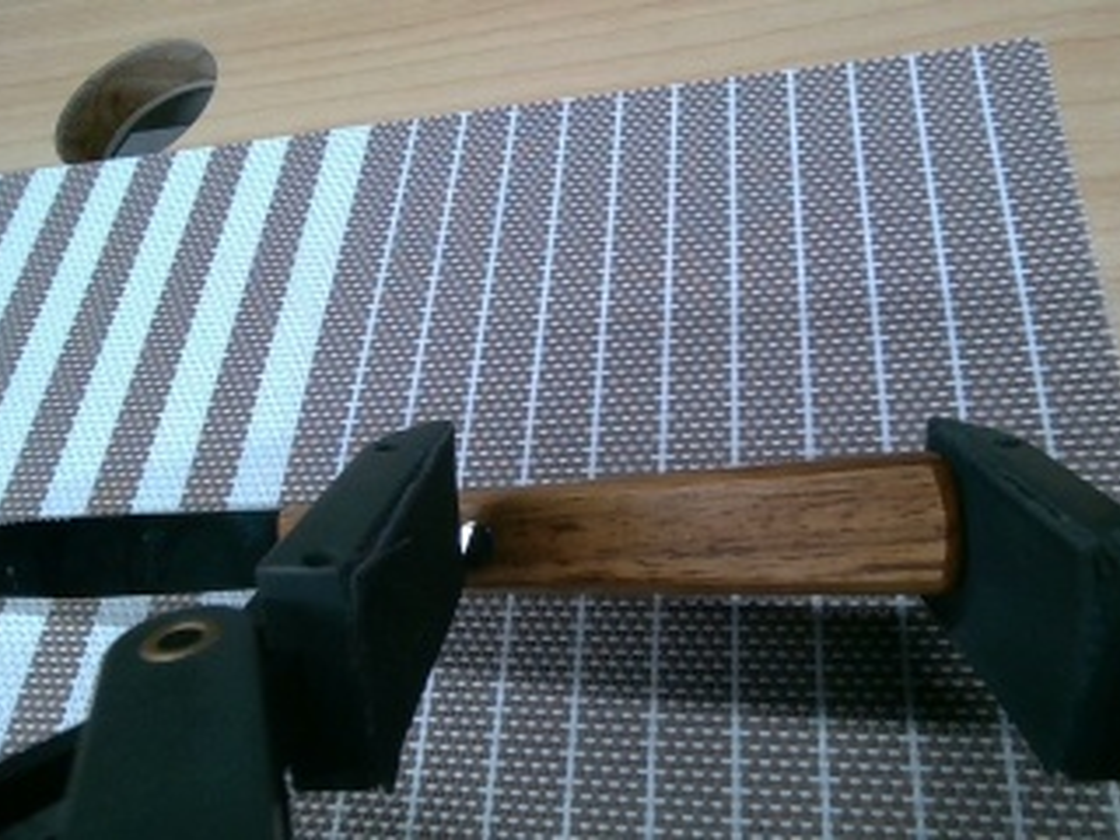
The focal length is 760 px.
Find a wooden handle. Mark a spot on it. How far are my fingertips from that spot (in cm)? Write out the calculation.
Where the fingertips would meet: at (689, 464), depth ≈ 11.2 cm
Wooden handle: at (827, 526), depth ≈ 8.6 cm
Forward = object depth - fingertip depth = 8.6 - 11.2 = -2.6 cm
Right of the fingertips ≈ 1.4 cm
Down from the fingertips ≈ 0.6 cm
Straight-line distance = √(forward² + right² + down²) = √((-2.6)² + 1.4² + 0.6²) = 3.0 cm
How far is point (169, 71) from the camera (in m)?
0.23
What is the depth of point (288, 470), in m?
0.15
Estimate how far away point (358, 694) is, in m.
0.07
